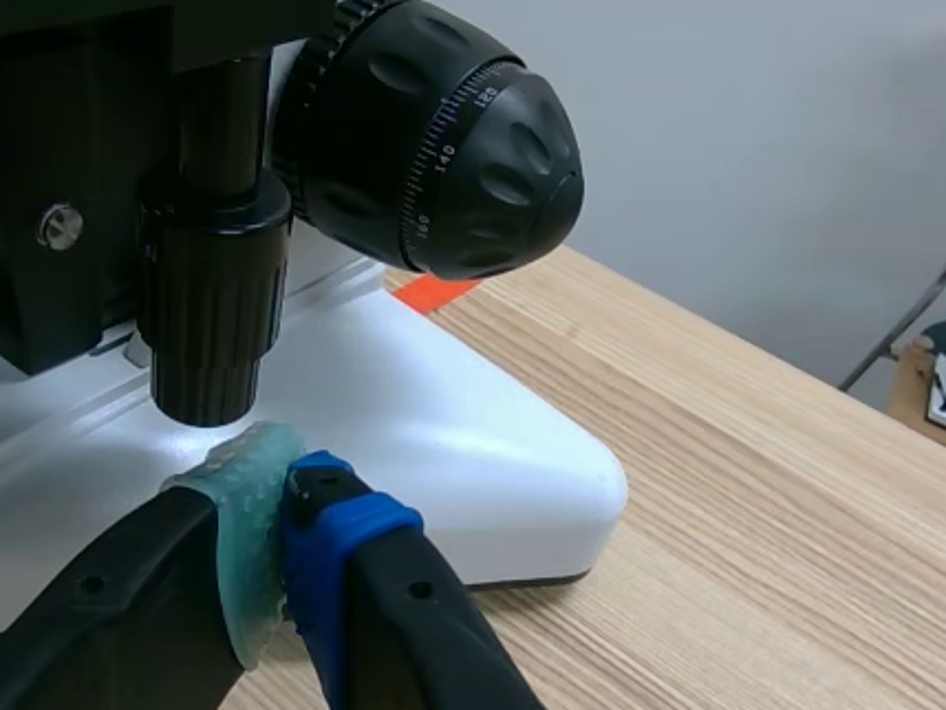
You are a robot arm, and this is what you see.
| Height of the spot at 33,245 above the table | 10.9 centimetres. |
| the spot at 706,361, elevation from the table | 0.0 centimetres. |
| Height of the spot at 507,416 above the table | 4.9 centimetres. |
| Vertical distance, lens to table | 20.8 centimetres. |
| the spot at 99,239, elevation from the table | 10.5 centimetres. |
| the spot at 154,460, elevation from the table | 6.3 centimetres. |
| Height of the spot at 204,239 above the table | 13.1 centimetres. |
